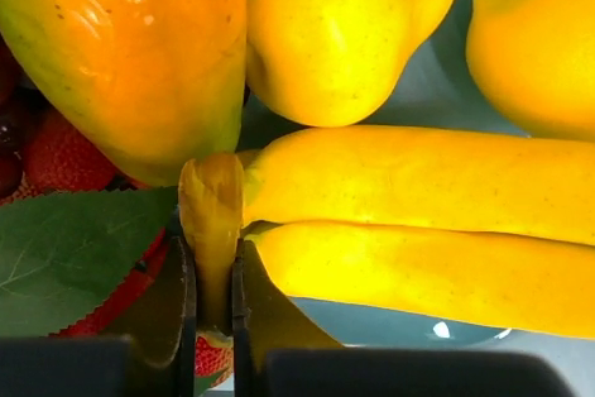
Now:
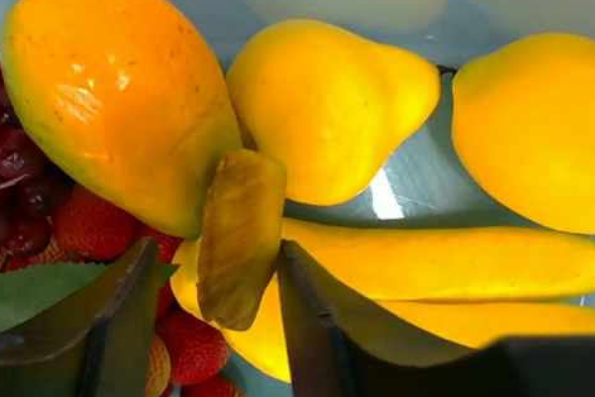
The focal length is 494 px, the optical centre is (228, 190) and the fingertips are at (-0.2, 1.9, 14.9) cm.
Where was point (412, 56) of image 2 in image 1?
out of view
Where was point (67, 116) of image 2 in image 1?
[71, 16]
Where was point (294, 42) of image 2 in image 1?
out of view
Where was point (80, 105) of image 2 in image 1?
[91, 5]
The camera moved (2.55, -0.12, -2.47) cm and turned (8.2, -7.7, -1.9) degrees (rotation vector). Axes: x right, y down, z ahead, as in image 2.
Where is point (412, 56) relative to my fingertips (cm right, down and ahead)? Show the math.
Same point in image 1: out of view, so can't triangulate
Estimated depth ≈ 20.0 cm
Right of the camera = (x - centre x) · depth / focal length = (412 - 228) · 20.0 / 494 = 7.4 cm
Down from the camera = (y - centre y) · depth / focal length = (56 - 190) · 20.0 / 494 = -5.4 cm
From the fingertips = (right, down, depth) - fingertips = (7.4, -5.4, 20.0) - (-0.2, 1.9, 14.9) = (7.6, -7.3, 5.1) cm
Would closing now pinch that exact spot? no
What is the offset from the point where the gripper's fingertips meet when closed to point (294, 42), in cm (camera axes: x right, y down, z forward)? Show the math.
Same point in image 1: out of view, so can't triangulate
Estimated depth ≈ 17.8 cm
Right of the camera = (x - centre x) · depth / focal length = (294 - 228) · 17.8 / 494 = 2.4 cm
Down from the camera = (y - centre y) · depth / focal length = (42 - 190) · 17.8 / 494 = -5.3 cm
From the fingertips = (right, down, depth) - fingertips = (2.4, -5.3, 17.8) - (-0.2, 1.9, 14.9) = (2.6, -7.2, 2.9) cm
Would closing now pinch that exact spot? no
